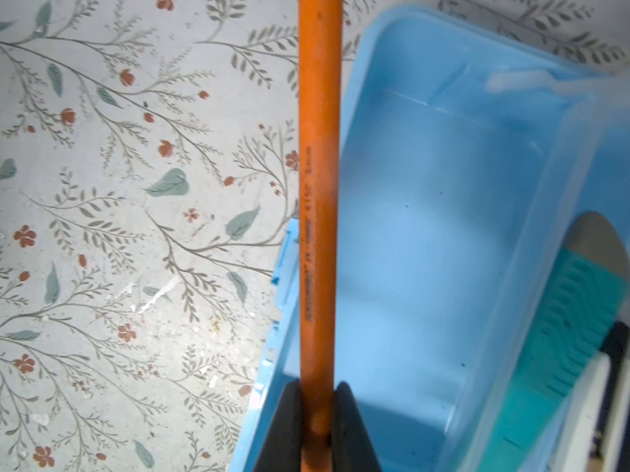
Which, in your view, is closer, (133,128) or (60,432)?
(133,128)

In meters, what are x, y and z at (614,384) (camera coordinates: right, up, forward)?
(0.136, -0.063, 0.129)

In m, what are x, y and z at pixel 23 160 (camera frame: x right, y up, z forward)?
(-0.223, 0.054, 0.224)

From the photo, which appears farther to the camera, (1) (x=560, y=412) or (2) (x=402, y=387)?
(2) (x=402, y=387)

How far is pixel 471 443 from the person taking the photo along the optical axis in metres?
0.135

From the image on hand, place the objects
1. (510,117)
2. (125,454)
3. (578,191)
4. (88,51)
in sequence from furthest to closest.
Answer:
(125,454)
(88,51)
(510,117)
(578,191)

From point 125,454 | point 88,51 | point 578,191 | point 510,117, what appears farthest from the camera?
point 125,454

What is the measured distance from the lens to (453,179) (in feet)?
0.676

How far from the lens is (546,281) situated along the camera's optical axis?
127 millimetres

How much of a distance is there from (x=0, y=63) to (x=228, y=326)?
253 mm

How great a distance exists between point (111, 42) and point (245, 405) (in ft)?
0.906

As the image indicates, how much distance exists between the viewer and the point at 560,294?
12.4 cm

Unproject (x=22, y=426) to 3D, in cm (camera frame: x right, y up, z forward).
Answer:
(-23.9, -14.6, 24.0)

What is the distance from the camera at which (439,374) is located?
0.217 meters

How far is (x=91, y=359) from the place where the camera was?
0.233m

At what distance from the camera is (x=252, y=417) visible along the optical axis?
15.2 centimetres

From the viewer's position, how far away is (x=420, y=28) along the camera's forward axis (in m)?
0.139

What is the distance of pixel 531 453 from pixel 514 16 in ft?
0.824

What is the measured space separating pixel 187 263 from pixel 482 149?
23.1 cm

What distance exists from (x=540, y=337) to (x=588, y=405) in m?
0.041

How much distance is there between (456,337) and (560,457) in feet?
0.277

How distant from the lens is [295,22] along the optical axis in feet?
0.680

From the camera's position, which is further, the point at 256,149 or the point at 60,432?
the point at 60,432
